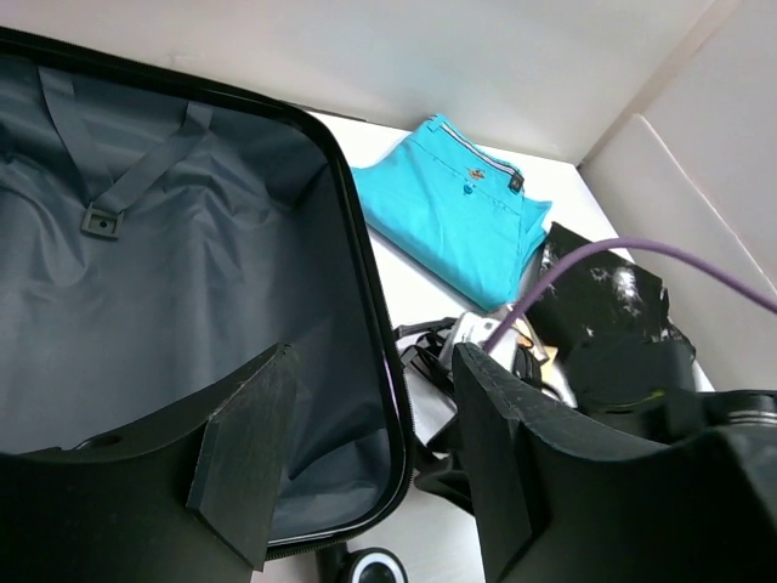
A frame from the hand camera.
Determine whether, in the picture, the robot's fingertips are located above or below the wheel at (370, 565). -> above
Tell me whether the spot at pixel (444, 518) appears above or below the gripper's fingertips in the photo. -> below
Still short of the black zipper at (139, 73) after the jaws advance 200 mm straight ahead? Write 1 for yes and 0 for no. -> 1
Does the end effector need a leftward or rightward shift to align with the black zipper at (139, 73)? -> left
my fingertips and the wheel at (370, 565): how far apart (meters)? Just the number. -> 0.266
